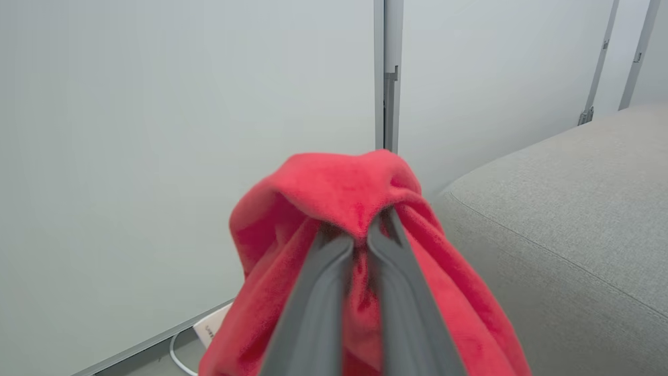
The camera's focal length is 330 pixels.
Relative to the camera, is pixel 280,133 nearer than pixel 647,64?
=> Yes.
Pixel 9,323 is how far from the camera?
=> Approx. 54.9 cm.
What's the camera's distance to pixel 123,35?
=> Approx. 47.6 cm.
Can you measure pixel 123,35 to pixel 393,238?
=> Approx. 54.7 cm.
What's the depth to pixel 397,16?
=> Approx. 68.1 cm.
